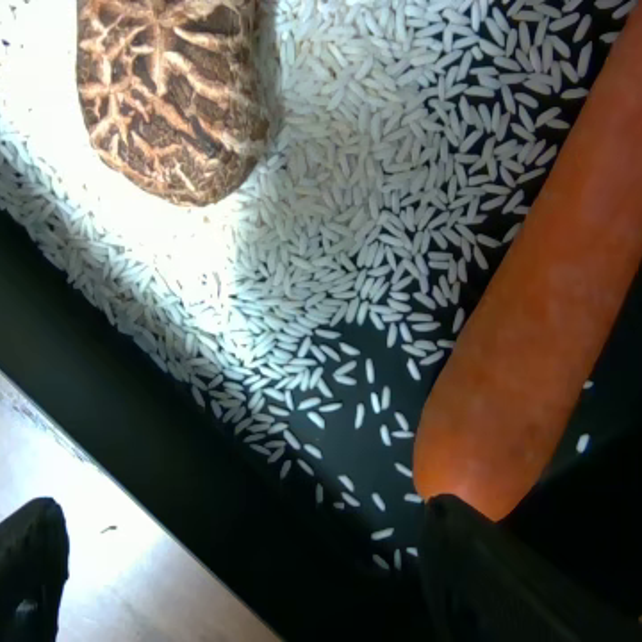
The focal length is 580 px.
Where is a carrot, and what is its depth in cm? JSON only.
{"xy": [518, 368], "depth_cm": 12.8}
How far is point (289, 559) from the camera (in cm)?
15.5
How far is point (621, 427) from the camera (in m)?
0.156
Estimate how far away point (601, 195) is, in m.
0.123
